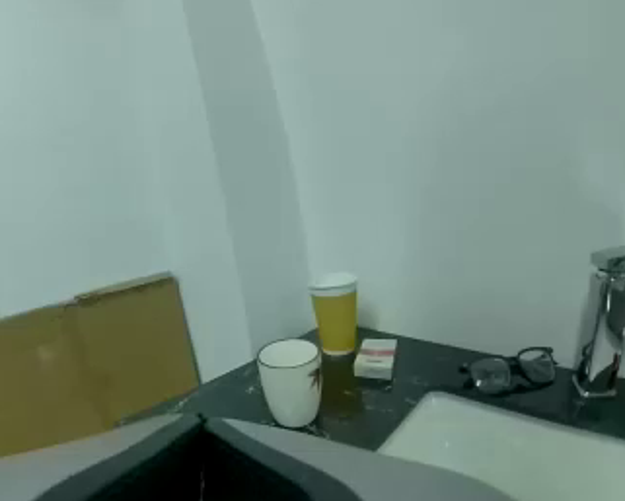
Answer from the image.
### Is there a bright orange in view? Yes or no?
No.

### Less than 30 cm from the camera: is that where the spot at (43, 38) is? Yes or no?
No.

### The yellow paper cup closer than 84 cm to the lens? Yes or no?
Yes.

### What's the camera's distance to the spot at (141, 176) (centimetres)? No need to be exact. Use a full sentence.
Along the camera's viewing axis, the spot at (141, 176) is 70 cm out.

### Which has the larger depth value, the small box or the spot at (427, 459)? Use a full sentence.
Of the small box and the spot at (427, 459), the one with the larger depth is the small box.

### At which pixel can you see a white mug, and how far away, in centimetres?
(291, 383), 32 cm

